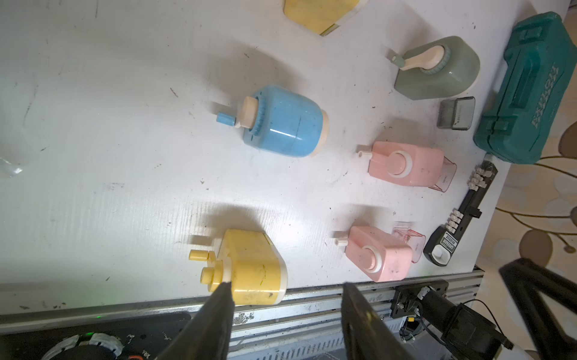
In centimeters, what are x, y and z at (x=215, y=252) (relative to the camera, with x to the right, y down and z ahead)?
(-9.2, 8.7, 25.8)

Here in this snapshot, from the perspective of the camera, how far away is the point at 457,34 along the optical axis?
1.152 feet

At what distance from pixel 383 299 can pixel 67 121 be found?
1.811ft

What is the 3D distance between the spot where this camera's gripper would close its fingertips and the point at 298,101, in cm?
14.1

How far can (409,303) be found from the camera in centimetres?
44.7

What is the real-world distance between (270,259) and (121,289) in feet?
0.558

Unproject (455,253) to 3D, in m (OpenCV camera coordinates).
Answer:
(0.428, 0.178, 0.514)

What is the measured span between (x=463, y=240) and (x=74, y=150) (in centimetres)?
74.8

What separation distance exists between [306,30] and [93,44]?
21.2 centimetres

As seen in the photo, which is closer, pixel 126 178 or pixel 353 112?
pixel 126 178

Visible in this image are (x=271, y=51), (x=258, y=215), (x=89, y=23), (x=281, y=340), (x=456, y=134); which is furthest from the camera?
(x=456, y=134)

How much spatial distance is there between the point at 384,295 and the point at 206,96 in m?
0.482

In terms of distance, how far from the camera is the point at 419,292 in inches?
18.22

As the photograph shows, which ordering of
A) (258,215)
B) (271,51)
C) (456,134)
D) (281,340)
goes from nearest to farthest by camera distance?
(271,51), (258,215), (281,340), (456,134)

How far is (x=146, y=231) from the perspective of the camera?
221mm

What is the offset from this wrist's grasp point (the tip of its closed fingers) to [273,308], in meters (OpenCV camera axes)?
(-0.023, 0.136, 0.216)

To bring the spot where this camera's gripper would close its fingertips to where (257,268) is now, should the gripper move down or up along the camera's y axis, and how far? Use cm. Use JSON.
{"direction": "down", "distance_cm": 3.2}

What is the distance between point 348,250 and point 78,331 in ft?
1.126

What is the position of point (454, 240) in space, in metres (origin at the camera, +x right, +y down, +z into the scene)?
(0.390, 0.133, 0.470)

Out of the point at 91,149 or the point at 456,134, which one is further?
the point at 456,134

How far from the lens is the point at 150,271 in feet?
0.759

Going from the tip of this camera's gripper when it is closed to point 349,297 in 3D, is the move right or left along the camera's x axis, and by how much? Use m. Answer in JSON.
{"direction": "right", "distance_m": 0.026}

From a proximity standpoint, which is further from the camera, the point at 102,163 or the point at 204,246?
the point at 204,246

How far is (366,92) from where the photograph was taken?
29.9 centimetres

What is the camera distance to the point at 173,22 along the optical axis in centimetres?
19.3

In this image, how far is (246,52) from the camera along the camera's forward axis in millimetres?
223

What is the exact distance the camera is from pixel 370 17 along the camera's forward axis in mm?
276
